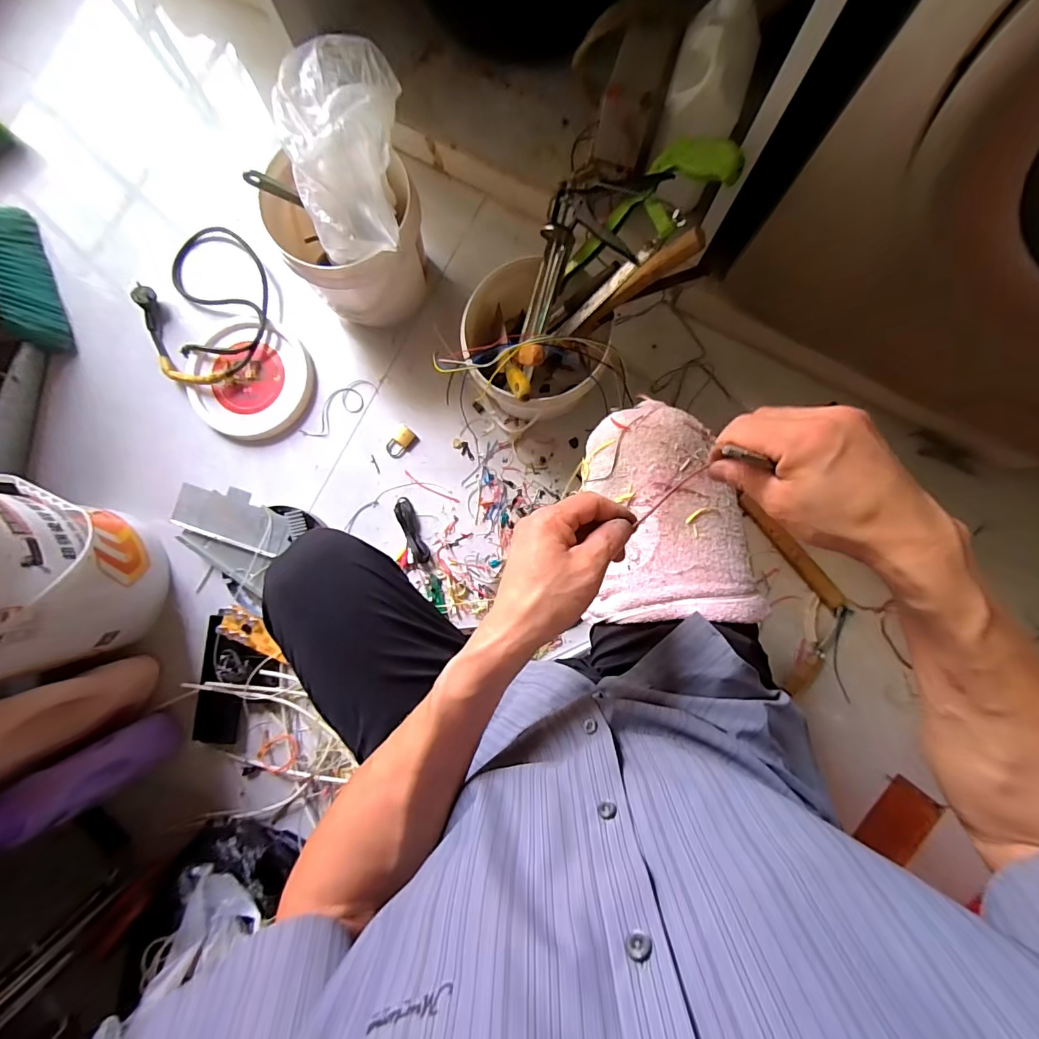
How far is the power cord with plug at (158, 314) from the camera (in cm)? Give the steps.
Edge pixels: (204, 228), (203, 386)
Physical span ≈ 29.2 cm
Apparent span = √((204 − 203)² + (386 − 228)²) = 158 px
Focal length ≈ 470 px
Depth = focal length × physical span ÷ apparent span = 470 × 29.2 ÷ 158 = 86.9 cm
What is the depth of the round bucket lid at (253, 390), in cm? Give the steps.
Edge pixels: (185, 388), (317, 388)
Physical span ≈ 24.3 cm
Apparent span = 317 − 185 = 132 px
Depth = focal length × physical span ÷ apparent span = 470 × 24.3 ÷ 132 = 86.5 cm
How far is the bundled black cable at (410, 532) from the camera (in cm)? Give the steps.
Edge pixels: (400, 498), (424, 565)
Physical span ≈ 12.9 cm
Apparent span = √((424 − 400)² + (565 − 498)²) = 71 px
Depth = focal length × physical span ÷ apparent span = 470 × 12.9 ÷ 71 = 85.4 cm
